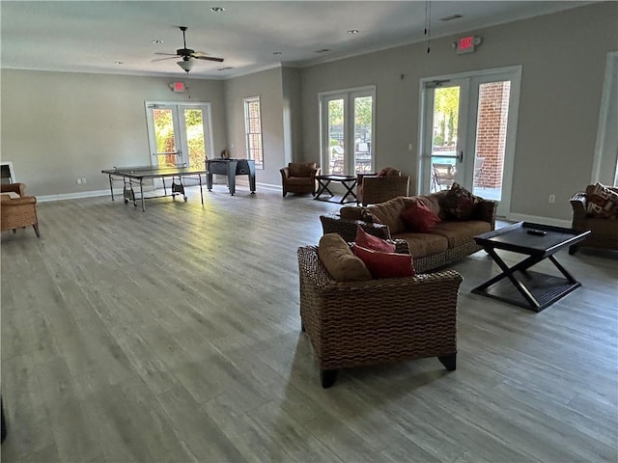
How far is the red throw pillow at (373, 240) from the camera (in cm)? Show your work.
Opposite edges: (356, 230), (395, 251)
Physical span ≈ 27.4 cm
Span in pixels = √((395 - 356)² + (251 - 230)²) = 44 px
Focal length ≈ 420 px
Depth = focal length · physical span / span in pixels = 420 · 27.4 / 44 = 261.5 cm
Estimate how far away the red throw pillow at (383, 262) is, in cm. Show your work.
Opposite edges: (354, 254), (413, 264)
Physical span ≈ 32.2 cm
Span in pixels = √((413 - 354)² + (264 - 254)²) = 60 px
Depth = focal length · physical span / span in pixels = 420 · 32.2 / 60 = 225.4 cm
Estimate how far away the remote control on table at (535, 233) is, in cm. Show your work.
Opposite edges: (527, 231), (546, 234)
Physical span ≈ 17.7 cm
Span in pixels = √((546 - 527)² + (234 - 231)²) = 19 px
Depth = focal length · physical span / span in pixels = 420 · 17.7 / 19 = 391.3 cm
